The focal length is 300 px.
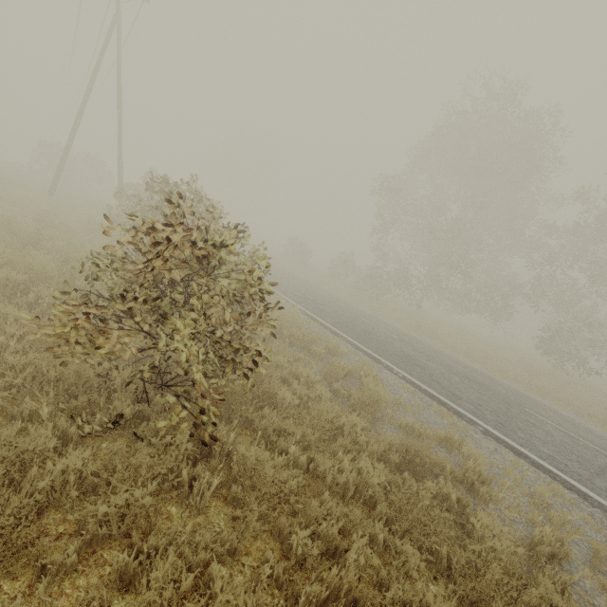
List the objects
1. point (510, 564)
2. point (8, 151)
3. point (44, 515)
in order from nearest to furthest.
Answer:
1. point (44, 515)
2. point (510, 564)
3. point (8, 151)

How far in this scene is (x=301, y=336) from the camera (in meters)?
8.49

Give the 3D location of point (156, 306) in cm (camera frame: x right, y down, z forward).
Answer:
(-194, 4, 398)

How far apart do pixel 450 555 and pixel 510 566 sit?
0.59 m

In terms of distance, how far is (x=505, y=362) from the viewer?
1711cm

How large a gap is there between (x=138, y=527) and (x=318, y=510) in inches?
76.3

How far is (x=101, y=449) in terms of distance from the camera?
354cm

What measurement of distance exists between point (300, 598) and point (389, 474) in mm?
2648

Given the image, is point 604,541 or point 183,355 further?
point 604,541

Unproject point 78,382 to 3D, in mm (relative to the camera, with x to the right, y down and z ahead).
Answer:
(-3349, 1177, 4512)

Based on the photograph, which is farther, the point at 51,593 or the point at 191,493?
the point at 191,493

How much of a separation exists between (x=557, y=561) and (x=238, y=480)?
442cm

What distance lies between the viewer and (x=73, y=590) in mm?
2344

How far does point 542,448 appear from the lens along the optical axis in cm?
746

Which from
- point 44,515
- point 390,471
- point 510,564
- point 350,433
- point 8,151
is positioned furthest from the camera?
point 8,151

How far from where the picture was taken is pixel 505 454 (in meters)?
6.86

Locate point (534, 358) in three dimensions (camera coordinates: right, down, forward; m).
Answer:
(20.82, 4.92, 27.36)

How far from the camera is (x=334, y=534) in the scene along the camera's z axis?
130 inches

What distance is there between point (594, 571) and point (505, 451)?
2.74 meters

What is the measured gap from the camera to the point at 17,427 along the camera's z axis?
312 centimetres

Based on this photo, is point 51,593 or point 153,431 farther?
point 153,431
